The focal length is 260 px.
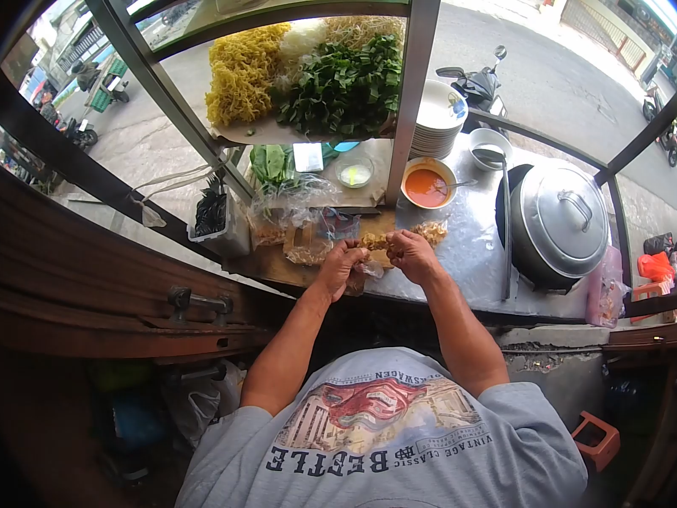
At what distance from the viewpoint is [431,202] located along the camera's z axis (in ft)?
2.066

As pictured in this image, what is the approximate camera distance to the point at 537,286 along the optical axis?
55.5cm

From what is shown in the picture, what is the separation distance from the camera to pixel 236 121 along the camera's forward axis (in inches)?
17.11

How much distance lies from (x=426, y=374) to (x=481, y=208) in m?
0.479

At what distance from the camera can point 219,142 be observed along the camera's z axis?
0.441 metres

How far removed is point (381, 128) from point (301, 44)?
0.232 m

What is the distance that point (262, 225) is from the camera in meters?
0.680

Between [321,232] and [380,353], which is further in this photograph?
[321,232]

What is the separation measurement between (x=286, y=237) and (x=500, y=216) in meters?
0.576

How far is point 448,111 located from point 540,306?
1.919ft

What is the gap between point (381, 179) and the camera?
655 millimetres

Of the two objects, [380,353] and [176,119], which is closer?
[176,119]

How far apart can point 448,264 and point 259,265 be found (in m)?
0.486

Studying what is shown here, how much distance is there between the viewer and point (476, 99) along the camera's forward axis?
1.071m

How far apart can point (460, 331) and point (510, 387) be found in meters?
0.136

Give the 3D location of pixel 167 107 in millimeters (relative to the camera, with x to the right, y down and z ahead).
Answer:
(-279, -228, 300)

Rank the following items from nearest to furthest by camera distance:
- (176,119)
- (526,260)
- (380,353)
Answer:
1. (176,119)
2. (380,353)
3. (526,260)

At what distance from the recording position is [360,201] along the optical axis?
659 millimetres

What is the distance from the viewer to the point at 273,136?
41.9 cm

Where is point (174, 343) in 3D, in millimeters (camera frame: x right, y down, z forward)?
(-239, 130, 307)

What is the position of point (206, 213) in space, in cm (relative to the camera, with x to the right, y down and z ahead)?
(-29.3, -8.7, 51.9)

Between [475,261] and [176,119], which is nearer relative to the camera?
[176,119]

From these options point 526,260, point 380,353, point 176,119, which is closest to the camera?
point 176,119
